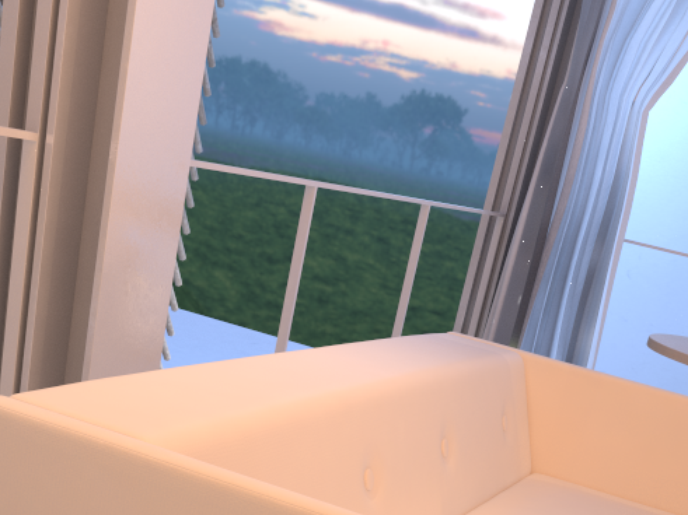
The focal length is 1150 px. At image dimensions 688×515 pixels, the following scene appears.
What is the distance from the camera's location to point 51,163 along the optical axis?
1.32 m

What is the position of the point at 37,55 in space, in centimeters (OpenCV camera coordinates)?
(-32, -19, 133)

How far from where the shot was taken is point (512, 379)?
4.93 ft

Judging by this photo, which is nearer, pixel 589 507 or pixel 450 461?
pixel 450 461

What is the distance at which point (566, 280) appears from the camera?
9.88 feet

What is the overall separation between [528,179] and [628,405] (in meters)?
1.60

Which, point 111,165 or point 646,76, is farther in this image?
point 646,76

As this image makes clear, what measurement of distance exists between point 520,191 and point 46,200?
1869mm

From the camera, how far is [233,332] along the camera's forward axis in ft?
41.7

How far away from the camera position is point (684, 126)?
29.5 feet

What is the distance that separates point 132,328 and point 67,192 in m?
0.16

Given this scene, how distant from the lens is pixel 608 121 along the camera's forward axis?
2.99 m

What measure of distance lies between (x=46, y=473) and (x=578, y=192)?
7.90 ft

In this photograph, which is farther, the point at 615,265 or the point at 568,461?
the point at 615,265

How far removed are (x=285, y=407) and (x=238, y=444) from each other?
0.09 meters

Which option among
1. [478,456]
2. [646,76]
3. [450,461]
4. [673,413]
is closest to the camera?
[450,461]

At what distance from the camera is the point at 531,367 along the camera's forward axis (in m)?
1.58

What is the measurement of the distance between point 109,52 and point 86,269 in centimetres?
22

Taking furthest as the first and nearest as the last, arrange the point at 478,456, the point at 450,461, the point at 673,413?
the point at 673,413 > the point at 478,456 > the point at 450,461

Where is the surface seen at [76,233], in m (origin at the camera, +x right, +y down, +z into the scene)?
(-0.30, -0.02, 1.38)

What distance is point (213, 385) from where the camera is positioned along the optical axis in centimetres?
92

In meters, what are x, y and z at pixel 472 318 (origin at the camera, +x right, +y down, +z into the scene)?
(0.33, 0.16, 3.06)

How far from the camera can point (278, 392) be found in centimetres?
94
